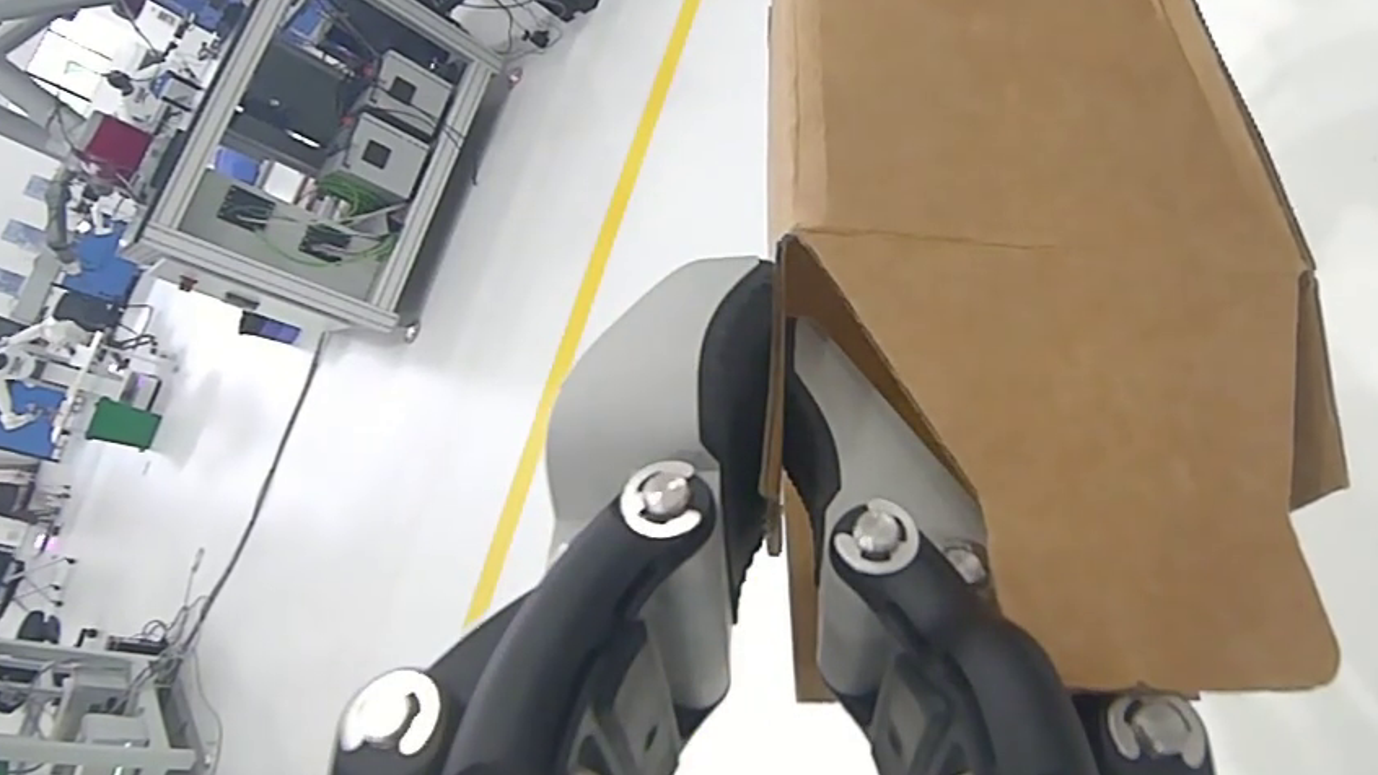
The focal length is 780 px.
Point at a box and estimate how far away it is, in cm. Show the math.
Position in the image: (1025, 194)
Endpoints: (778, 297), (1307, 250)
Size in the image = sqrt((1307 - 778)^2 + (297 - 250)^2) = 531 px
Real size ≈ 8.0 cm
Distance from the camera = focal length * real size / size in the image = 780 * 8.0 / 531 = 11.8 cm
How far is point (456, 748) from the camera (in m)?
0.070
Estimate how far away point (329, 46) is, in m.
3.519
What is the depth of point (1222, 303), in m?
0.108
